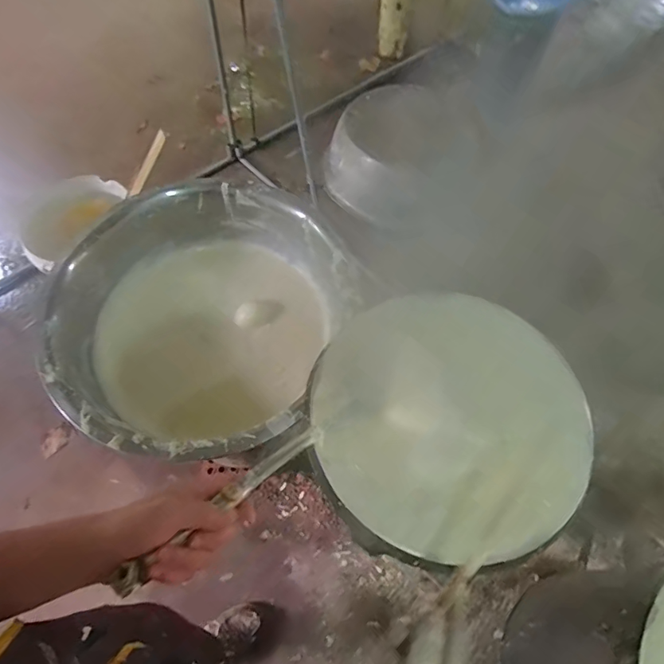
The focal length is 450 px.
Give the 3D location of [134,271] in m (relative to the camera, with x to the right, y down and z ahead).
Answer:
(-0.421, -0.128, 0.963)

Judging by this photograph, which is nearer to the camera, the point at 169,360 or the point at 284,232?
the point at 169,360

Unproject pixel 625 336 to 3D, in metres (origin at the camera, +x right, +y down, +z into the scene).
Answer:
(1.386, 0.021, 2.139)

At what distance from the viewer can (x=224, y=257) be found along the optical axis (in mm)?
1065

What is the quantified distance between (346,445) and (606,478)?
0.71 meters

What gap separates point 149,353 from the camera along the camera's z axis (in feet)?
2.89

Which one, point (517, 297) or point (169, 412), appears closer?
point (169, 412)

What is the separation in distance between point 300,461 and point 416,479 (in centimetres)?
84.7

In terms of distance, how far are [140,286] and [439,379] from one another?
0.67 meters

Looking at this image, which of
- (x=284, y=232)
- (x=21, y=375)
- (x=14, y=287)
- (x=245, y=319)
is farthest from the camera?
(x=14, y=287)

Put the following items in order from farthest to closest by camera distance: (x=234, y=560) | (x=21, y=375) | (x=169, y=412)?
1. (x=21, y=375)
2. (x=234, y=560)
3. (x=169, y=412)

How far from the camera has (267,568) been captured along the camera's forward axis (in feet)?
4.13

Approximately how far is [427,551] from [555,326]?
6.643 feet

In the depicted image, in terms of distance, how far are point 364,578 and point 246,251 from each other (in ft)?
3.08

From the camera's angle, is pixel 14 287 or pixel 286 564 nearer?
pixel 286 564

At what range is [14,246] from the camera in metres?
1.80

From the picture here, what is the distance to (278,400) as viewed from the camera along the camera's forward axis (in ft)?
2.96

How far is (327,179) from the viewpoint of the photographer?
1.77 m

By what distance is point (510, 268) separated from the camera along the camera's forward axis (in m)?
2.30

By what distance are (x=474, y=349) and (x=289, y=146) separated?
77.79 inches

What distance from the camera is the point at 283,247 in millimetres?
1109

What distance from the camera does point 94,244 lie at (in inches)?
34.62

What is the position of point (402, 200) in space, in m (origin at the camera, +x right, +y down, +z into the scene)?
(0.331, -0.619, 2.127)
